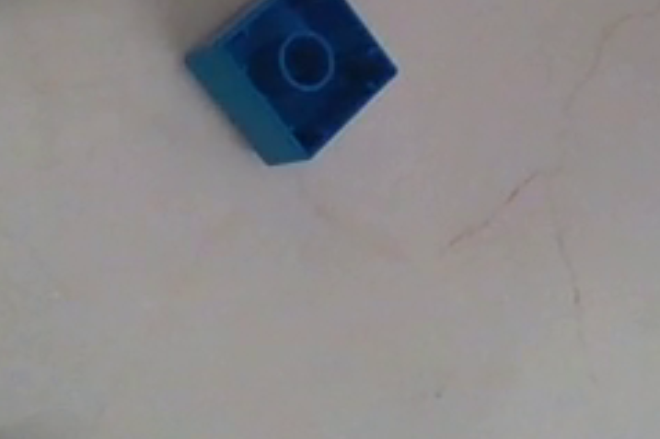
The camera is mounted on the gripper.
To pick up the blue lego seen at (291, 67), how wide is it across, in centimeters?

The blue lego seen at (291, 67): about 3.6 centimeters.

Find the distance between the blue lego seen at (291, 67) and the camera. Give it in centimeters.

Roughly 24.3 centimeters from the viewpoint.

